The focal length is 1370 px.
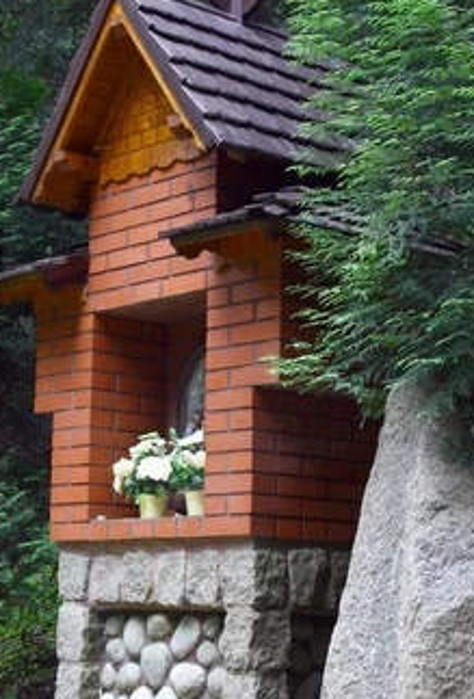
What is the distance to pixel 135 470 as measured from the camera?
7986 mm

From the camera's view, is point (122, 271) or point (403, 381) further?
point (122, 271)

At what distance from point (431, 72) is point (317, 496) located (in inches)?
108

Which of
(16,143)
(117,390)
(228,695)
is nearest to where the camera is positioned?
(228,695)

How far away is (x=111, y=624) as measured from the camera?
8.30 meters

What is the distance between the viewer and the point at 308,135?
6.93 metres

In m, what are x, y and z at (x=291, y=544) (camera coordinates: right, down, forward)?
(0.29, 1.06, 7.42)

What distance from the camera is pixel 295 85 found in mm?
8568

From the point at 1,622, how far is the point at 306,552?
475cm

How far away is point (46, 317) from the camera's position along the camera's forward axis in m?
8.83

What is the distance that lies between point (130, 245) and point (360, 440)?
1.82m

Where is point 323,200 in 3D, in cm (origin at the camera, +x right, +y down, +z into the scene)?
(42, -73, 672)

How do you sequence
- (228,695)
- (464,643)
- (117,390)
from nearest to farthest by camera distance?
(464,643)
(228,695)
(117,390)

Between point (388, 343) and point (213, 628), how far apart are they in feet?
7.65

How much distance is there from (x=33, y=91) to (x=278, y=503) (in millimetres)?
5314

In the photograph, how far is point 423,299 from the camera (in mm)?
6076

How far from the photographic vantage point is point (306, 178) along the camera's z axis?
7.87 meters

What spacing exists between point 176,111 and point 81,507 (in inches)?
96.9

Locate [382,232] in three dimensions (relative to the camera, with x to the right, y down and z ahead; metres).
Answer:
(0.63, -0.51, 6.01)

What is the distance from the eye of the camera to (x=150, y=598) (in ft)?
25.6

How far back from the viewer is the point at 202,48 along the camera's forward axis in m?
8.07

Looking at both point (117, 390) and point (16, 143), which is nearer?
point (117, 390)

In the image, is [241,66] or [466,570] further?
[241,66]
